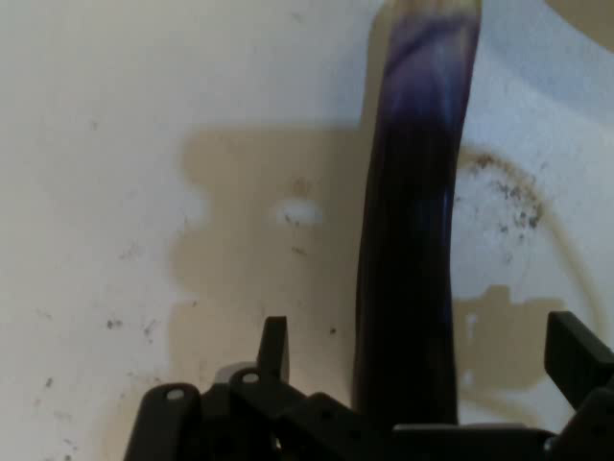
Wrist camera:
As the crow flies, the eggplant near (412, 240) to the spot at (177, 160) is 10.2 centimeters.
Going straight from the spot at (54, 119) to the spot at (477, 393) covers 20.1 centimeters.
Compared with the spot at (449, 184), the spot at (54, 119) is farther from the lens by 4.8 centimeters.
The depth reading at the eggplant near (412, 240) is 18.4 centimeters.
